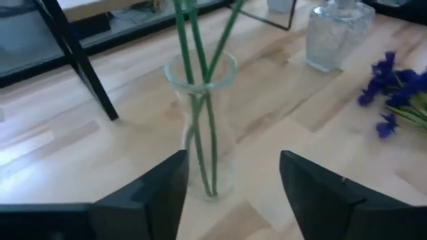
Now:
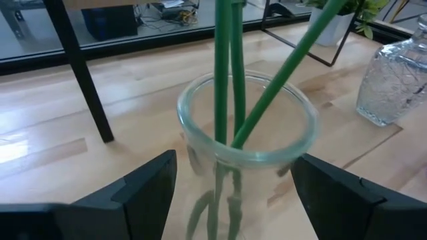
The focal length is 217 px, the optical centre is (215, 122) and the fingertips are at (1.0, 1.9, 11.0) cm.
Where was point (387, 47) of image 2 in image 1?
[317, 7]
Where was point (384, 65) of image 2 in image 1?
[318, 23]
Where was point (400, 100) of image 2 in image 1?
[334, 48]
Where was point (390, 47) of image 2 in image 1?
[319, 7]
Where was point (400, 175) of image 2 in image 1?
[337, 106]
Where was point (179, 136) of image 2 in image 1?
[170, 106]
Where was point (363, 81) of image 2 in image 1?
[307, 38]
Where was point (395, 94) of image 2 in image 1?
[330, 44]
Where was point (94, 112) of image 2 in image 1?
[101, 96]
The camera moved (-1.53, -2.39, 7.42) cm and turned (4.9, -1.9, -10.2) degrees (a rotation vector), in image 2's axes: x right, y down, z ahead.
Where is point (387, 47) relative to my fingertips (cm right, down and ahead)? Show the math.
Match in image 1: (317, 7)
Lens distortion: small
With the camera's turn undone = (317, 7) rotated by (-4.9, 1.9, 10.2) degrees = (339, 48)
Shift in x = 339 - 387 = -48 px
Pixels from centre = 339 - 215 = 124 px
Depth = (focal length * move right - pixels from centre * move ahead) / shift = (217 * (-1.53) - 124 * 7.42) / (-48) = (-332.01 - 920.08) / (-48) = -1252.09 / (-48) = 26.1 cm
Right of the camera ~ 21.1 cm
Down from the camera ~ -9.2 cm
Offset = (right, down, depth) - fingertips = (21.1, -9.2, 26.1) - (1.0, 1.9, 11.0) = (20.1, -11.1, 15.1) cm
If I closed now, would that point be between the fingertips? no
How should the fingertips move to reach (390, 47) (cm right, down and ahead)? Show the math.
Match in image 1: (319, 7)
Lens distortion: small
With the camera's turn undone = (319, 7) rotated by (-4.9, 1.9, 10.2) degrees = (341, 48)
Shift in x = 341 - 390 = -49 px
Pixels from centre = 341 - 215 = 126 px
Depth = (focal length * move right - pixels from centre * move ahead) / shift = (217 * (-1.53) - 126 * 7.42) / (-49) = (-332.01 - 934.92) / (-49) = -1266.93 / (-49) = 25.9 cm
Right of the camera ~ 21.2 cm
Down from the camera ~ -9.1 cm
Offset = (right, down, depth) - fingertips = (21.2, -9.1, 25.9) - (1.0, 1.9, 11.0) = (20.2, -11.0, 14.9) cm
If I closed now, would that point be between the fingertips? no
